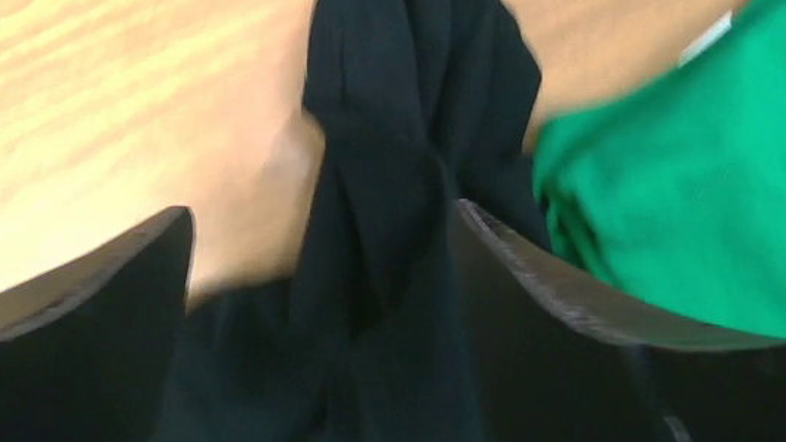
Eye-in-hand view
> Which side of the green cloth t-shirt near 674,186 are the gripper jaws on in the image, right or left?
left
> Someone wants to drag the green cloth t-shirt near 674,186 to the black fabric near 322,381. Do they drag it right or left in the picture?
left
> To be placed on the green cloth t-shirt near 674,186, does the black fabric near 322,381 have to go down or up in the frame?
up
